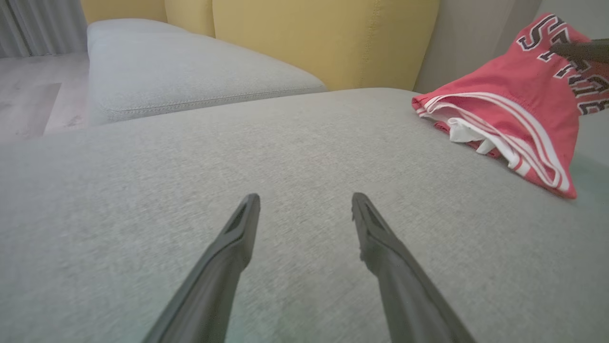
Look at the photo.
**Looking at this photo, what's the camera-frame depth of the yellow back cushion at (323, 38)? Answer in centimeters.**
about 67.0 cm

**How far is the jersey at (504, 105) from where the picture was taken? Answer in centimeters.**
about 26.1 cm

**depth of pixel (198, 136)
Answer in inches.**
about 8.6 in

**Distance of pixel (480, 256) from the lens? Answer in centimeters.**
about 14.1 cm

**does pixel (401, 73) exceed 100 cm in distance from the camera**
no

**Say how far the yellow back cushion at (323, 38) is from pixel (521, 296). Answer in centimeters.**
about 73.0 cm

